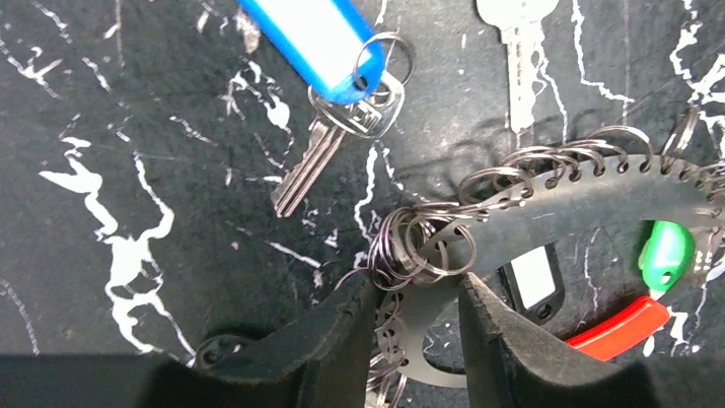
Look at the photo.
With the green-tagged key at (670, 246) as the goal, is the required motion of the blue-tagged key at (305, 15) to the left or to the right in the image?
Right
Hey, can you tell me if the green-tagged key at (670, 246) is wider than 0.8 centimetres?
Yes
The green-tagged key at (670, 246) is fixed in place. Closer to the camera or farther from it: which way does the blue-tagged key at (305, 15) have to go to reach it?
Farther
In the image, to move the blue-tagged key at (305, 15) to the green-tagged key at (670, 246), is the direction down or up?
Down
